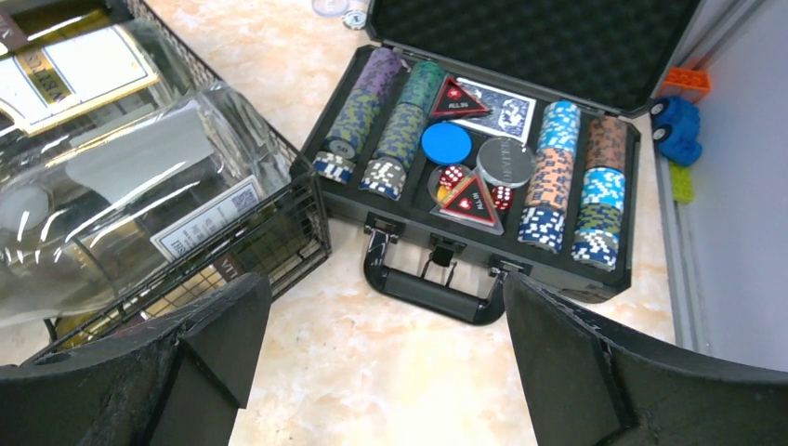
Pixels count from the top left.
To reach the small red die seen at column 502, row 192, the hand has to go right.
Compared with the jaws, the wine bottle seen at column 83, row 84 is off to the left.
The wine bottle seen at column 83, row 84 lies ahead of the gripper tips, along the gripper axis, by 0.145 m.
Along the tool axis, the small red die seen at column 502, row 192 sits beyond the tool tip by 0.193 m.
